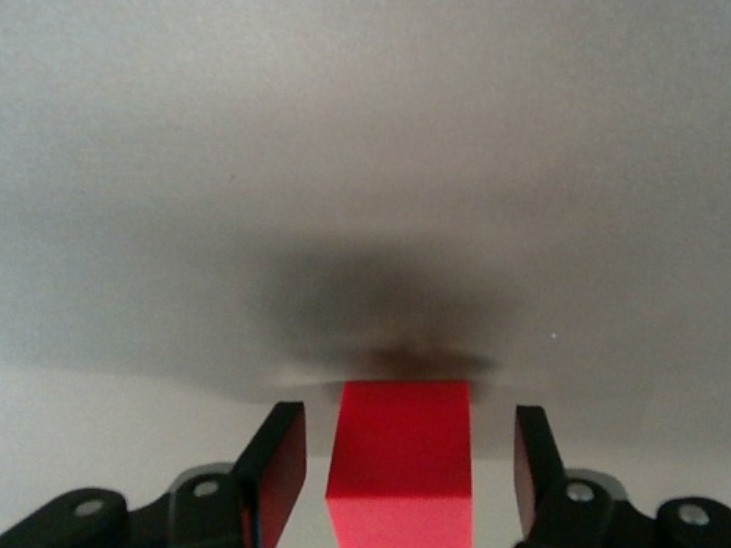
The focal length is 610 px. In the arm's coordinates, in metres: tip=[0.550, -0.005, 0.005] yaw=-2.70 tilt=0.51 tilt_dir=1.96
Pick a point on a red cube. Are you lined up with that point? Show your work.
Red cube: at (399, 489)
Where the gripper would land: (408, 459)
Offset right in the image ≈ 0.000 m
Offset up in the image ≈ 0.014 m, ignoring height (the point only appears below the landing spot because of the viewpoint)
Image right, in the arm's axes = (cos(yaw), sin(yaw)) = (cos(-2.70), sin(-2.70)) = (-0.904, -0.427)
Image up, in the arm's axes = (-sin(yaw), cos(yaw)) = (0.427, -0.904)
Move = offset right × image right + offset up × image up = 0.000 × (-0.904, -0.427) + 0.014 × (0.427, -0.904) = (0.006, -0.013) m
Target = tip + move = (0.550, -0.005) + (0.006, -0.013) = (0.556, -0.018) m
Length of the move = √(0.006² + (-0.013)²) = 0.014 m
Lined up (within 0.02 m)? 0.014 < 0.02, so yes
